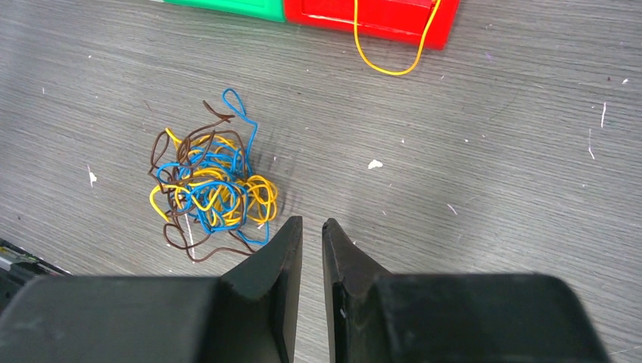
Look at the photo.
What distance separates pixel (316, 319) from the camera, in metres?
0.258 m.

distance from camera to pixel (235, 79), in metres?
0.290 m.

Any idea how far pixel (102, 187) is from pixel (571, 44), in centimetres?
41.3 cm.

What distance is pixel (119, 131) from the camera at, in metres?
0.321 m.

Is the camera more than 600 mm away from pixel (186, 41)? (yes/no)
No.

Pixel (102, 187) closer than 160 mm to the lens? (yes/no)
No.

